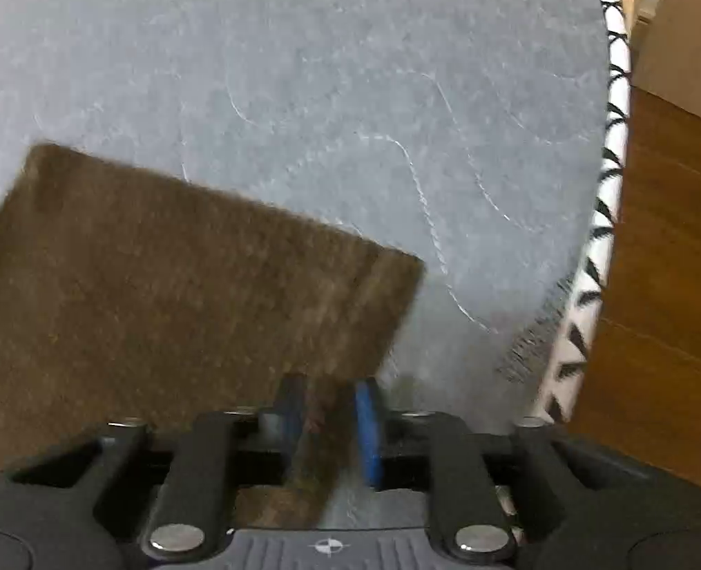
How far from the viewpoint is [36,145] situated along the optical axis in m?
0.281

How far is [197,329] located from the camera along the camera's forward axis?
0.220 meters

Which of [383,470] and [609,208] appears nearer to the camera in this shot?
[383,470]

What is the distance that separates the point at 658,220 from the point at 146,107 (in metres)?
0.913

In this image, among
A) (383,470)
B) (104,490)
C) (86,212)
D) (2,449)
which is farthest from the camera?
(86,212)

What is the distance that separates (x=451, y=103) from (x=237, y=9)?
0.537 feet

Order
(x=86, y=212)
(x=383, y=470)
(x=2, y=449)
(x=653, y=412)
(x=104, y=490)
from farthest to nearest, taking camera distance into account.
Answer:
(x=653, y=412)
(x=86, y=212)
(x=2, y=449)
(x=383, y=470)
(x=104, y=490)

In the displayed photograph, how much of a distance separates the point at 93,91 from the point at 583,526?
345 millimetres

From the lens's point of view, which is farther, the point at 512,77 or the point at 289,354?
the point at 512,77

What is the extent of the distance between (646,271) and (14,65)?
96.1 cm

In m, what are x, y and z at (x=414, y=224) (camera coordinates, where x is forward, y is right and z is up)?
(0.231, 0.029, 0.027)

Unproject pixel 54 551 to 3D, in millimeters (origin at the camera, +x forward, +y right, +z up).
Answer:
(50, -36, -33)

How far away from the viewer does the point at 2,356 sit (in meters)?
0.226

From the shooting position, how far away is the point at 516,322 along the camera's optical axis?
0.687 feet

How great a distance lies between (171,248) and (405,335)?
117 millimetres

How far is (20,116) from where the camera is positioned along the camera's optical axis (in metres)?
0.296

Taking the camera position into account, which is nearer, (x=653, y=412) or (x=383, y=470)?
(x=383, y=470)

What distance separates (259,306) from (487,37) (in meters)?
0.202

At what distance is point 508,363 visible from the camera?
0.203 meters

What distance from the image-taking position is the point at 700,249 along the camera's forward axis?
0.832 meters

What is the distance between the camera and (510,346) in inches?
8.11

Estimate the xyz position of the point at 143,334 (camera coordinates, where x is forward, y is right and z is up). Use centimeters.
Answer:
(22.2, -9.4, -2.2)

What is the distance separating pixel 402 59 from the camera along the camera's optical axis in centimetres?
27.1
